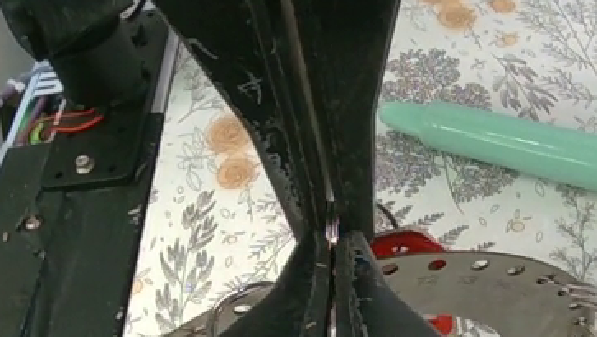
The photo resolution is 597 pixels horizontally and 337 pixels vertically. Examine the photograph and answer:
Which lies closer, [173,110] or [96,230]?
[96,230]

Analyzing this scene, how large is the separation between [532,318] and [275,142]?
0.319 ft

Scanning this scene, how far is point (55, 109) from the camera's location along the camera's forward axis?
588 millimetres

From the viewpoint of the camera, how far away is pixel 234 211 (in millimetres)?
479

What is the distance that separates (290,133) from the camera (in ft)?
0.43

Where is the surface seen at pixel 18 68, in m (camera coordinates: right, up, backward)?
(-0.245, 0.088, -0.636)

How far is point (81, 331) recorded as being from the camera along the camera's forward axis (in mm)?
439

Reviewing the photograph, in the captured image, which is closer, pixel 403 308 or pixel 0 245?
pixel 403 308

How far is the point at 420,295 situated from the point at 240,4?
95 millimetres

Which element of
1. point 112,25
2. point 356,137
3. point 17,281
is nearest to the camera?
point 356,137

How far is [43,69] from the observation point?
2.053ft

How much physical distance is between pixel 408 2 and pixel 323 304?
0.52m

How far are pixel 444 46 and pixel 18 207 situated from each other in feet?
1.10

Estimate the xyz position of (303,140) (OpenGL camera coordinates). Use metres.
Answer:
(0.001, 0.005, -0.134)

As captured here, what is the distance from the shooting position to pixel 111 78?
54.6 centimetres

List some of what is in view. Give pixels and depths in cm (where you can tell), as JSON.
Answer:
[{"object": "red key tag", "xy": [407, 242]}, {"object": "mint-green pen-shaped tube", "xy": [578, 160], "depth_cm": 41.5}]

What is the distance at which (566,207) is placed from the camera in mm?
428

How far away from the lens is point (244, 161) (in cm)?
50.7
